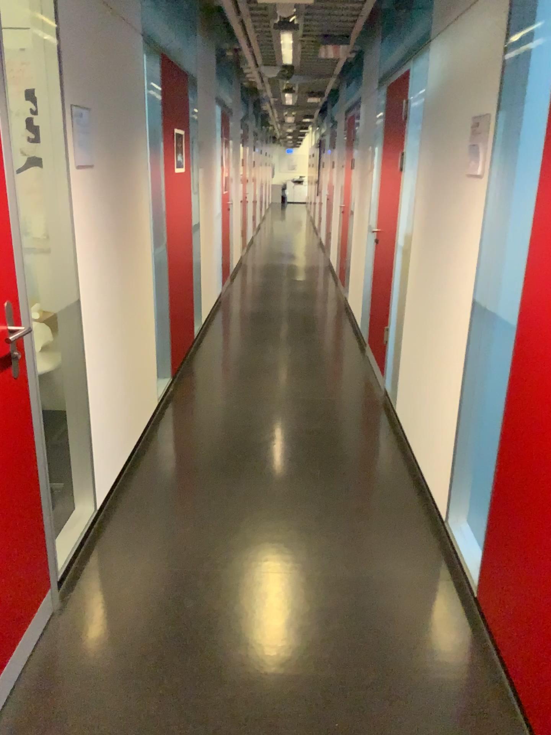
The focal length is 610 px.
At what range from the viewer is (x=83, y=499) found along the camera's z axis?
2.64m

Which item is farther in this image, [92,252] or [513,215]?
[92,252]

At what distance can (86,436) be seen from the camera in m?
2.56

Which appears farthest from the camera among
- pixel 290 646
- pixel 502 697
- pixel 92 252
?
pixel 92 252

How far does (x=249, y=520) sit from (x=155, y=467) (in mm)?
688

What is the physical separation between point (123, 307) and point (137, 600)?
137 centimetres

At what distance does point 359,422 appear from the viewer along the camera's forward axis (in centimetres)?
366

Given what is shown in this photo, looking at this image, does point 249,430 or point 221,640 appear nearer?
point 221,640

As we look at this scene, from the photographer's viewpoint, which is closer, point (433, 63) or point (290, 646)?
point (290, 646)

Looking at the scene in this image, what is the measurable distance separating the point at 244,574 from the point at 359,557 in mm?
475

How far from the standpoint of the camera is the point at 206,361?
4.89m

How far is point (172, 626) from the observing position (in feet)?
6.78

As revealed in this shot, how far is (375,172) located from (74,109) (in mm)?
3060

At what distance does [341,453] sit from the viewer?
3352 mm

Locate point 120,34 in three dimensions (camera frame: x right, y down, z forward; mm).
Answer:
(-673, -1421, 2652)

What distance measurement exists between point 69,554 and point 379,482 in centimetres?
150

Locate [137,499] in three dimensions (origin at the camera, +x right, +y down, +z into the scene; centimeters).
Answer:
(-64, 66, 284)

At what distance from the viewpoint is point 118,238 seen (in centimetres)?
279

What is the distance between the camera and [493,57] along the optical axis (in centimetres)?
213

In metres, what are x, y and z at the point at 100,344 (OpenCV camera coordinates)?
(-0.75, -0.06, 2.62)

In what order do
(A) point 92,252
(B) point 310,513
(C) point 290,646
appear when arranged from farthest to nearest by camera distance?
(B) point 310,513 > (A) point 92,252 > (C) point 290,646

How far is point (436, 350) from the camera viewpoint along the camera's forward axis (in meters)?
2.88

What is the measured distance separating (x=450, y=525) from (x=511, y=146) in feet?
5.04
